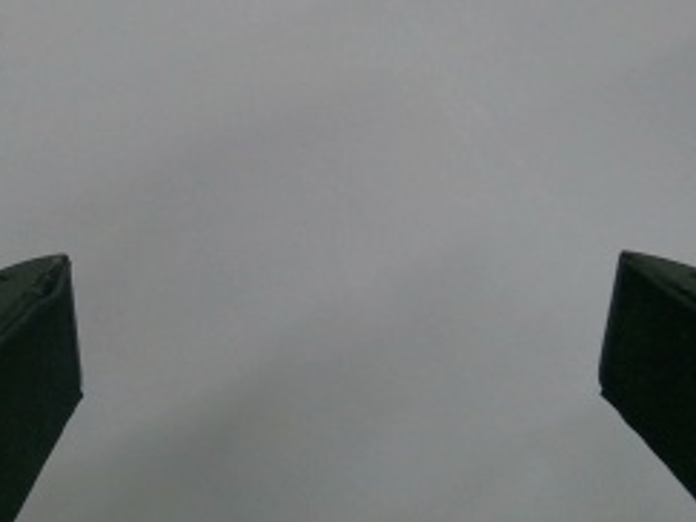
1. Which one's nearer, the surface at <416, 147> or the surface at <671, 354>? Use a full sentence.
Between the surface at <416, 147> and the surface at <671, 354>, the one more in the foreground is the surface at <671, 354>.
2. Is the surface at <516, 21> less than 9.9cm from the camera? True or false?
False
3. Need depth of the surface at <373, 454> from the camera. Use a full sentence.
Relative to the camera, the surface at <373, 454> sits at a depth of 13.3cm.
